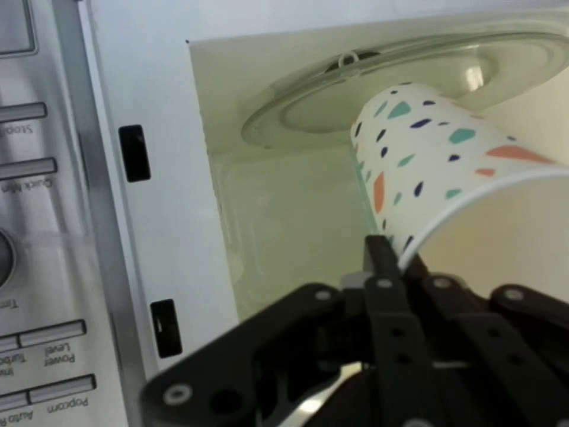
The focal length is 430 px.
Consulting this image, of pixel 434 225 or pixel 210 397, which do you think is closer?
pixel 210 397

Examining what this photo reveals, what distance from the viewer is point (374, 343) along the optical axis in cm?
9.2

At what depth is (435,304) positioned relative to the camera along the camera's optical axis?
11.5 cm

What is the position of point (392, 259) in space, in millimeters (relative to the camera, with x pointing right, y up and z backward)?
(36, -15, -144)

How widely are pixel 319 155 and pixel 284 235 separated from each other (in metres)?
0.110

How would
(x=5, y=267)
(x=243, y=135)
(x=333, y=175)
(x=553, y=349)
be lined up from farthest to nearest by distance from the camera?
(x=333, y=175), (x=243, y=135), (x=5, y=267), (x=553, y=349)

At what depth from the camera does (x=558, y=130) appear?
40.0 centimetres

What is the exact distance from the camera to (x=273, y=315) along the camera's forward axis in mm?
110

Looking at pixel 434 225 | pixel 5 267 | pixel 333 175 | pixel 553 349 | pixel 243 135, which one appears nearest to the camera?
pixel 553 349

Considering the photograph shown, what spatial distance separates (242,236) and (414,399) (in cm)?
46.3

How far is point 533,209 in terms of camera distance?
18.1cm

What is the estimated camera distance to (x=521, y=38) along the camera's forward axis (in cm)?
27.2

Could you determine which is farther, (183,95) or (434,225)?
(183,95)

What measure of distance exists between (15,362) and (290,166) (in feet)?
1.337

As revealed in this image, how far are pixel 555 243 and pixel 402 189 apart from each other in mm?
75

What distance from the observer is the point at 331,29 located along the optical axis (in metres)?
0.232

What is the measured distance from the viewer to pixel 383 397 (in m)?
0.074

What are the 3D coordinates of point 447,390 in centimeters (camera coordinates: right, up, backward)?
(3.2, -3.5, -8.5)

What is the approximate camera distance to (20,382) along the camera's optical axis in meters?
0.168

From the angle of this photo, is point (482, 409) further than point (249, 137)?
No

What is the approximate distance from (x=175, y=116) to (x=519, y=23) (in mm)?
212

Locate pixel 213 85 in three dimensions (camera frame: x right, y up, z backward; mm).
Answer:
(-44, 79, -272)

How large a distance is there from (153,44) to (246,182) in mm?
323
